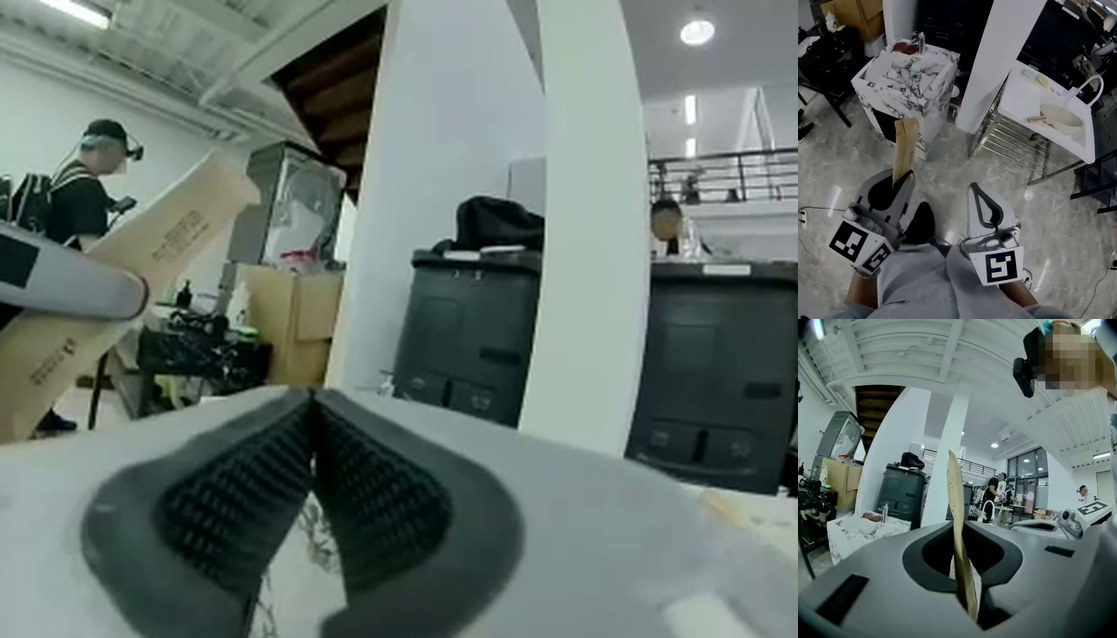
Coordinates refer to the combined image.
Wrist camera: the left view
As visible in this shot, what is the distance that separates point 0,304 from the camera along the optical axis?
0.348 feet

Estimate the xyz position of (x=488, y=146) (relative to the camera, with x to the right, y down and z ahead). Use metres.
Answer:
(0.639, -1.099, 2.252)

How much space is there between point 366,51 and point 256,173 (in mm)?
1147

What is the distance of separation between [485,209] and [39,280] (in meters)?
1.378

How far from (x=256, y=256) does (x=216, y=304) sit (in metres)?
0.490

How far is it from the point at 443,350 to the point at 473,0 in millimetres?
2541

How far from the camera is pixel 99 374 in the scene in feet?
5.301

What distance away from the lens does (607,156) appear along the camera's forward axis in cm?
72.1

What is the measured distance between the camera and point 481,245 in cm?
131.8

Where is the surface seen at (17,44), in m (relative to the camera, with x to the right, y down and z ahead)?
(-3.236, -2.178, 1.377)

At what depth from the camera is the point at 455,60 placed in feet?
6.105

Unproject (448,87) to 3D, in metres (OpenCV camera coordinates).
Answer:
(0.339, -1.283, 1.812)

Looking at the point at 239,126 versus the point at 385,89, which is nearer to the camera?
the point at 385,89

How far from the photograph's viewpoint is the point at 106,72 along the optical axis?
203.7 centimetres

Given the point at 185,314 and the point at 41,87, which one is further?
the point at 41,87

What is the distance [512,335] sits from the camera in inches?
47.40

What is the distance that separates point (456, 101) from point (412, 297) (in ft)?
4.264

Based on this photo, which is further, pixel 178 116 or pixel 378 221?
pixel 178 116

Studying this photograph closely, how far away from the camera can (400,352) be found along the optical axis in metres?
1.501

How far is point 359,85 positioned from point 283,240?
51.61 inches

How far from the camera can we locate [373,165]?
4.872 ft
